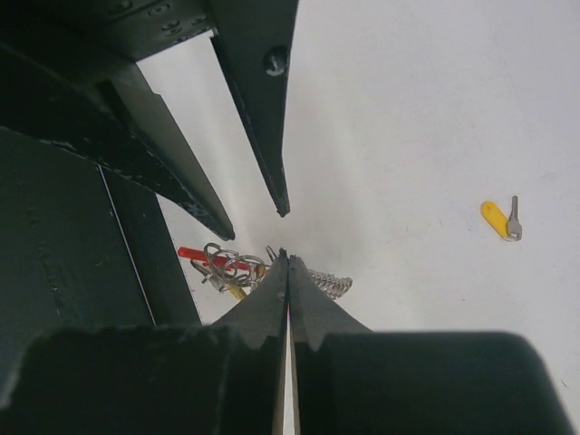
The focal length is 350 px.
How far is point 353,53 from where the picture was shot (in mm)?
384

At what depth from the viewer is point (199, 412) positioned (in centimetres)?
2.9

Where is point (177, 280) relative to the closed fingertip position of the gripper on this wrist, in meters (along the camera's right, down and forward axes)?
(-0.098, 0.033, 0.158)

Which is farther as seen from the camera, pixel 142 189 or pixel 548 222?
pixel 548 222

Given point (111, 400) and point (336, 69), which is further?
point (336, 69)

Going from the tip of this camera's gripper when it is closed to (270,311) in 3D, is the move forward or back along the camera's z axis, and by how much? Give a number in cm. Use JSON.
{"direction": "back", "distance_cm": 6.1}

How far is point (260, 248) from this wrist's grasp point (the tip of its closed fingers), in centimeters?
18.2

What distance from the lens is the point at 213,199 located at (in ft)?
0.47

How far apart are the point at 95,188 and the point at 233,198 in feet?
0.38

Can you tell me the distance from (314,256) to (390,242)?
8.3 cm

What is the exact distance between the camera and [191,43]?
0.34 m

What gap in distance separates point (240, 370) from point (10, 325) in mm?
315

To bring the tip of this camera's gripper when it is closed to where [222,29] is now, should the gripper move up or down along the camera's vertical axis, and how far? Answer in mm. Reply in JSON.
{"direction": "up", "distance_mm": 61}

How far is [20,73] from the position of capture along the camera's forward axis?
6.7cm

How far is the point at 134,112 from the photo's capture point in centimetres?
9.4

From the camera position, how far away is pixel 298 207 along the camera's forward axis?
0.34 metres

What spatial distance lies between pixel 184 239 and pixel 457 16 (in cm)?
41.6

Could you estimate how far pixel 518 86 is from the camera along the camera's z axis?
439 millimetres

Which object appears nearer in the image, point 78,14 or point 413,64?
point 78,14

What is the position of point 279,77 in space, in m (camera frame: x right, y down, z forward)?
(-0.003, -0.041, 0.099)

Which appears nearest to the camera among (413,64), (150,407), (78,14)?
(150,407)

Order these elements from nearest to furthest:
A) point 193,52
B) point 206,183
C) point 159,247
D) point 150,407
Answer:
point 150,407 < point 206,183 < point 159,247 < point 193,52

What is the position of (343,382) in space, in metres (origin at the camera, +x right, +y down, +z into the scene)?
(0.005, 0.014, 0.031)

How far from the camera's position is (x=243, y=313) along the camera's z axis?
87 mm

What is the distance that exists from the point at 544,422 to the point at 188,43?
1.255ft

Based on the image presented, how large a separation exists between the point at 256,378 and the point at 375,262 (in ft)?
1.06

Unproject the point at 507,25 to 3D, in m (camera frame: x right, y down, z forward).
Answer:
(0.277, -0.251, 0.447)
